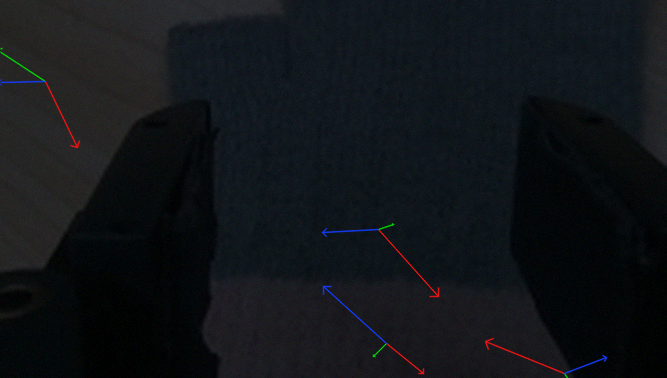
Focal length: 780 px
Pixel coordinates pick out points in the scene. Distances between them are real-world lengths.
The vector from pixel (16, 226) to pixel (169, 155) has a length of 0.105 m.
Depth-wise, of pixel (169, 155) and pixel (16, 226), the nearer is pixel (169, 155).
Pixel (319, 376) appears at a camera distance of 0.163 m.
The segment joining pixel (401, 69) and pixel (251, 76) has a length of 0.036 m.
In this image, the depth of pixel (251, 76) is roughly 0.185 m.
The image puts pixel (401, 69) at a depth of 0.184 m.
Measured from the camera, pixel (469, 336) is 0.164 m away.
